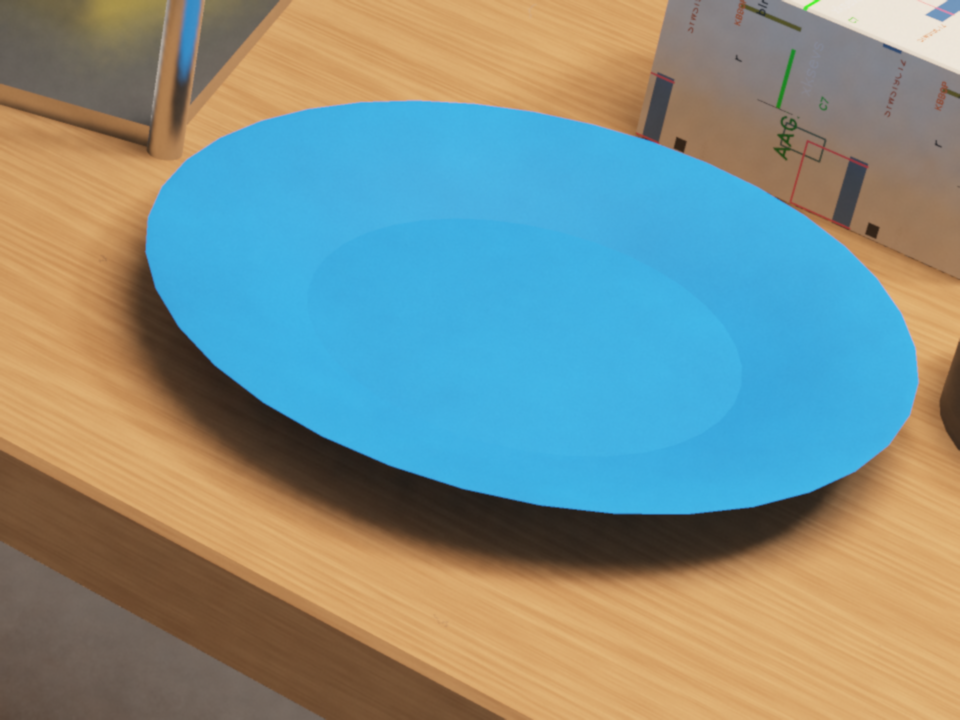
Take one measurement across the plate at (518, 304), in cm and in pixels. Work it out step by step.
Real size ≈ 21.2 cm
Edge pixels: (147, 225), (916, 389)
Apparent size = √((916 − 147)² + (389 − 225)²) = 786 px
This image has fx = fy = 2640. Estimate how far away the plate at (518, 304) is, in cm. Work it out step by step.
Distance from the camera = focal length × real size / apparent size = 2640 × 21.2 / 786 = 71.2 cm
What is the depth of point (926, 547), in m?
0.684
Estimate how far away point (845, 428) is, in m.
0.696
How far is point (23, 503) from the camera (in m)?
0.650
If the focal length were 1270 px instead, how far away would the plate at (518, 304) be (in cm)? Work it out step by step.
Distance from the camera = focal length × real size / apparent size = 1270 × 21.2 / 786 = 34.3 cm
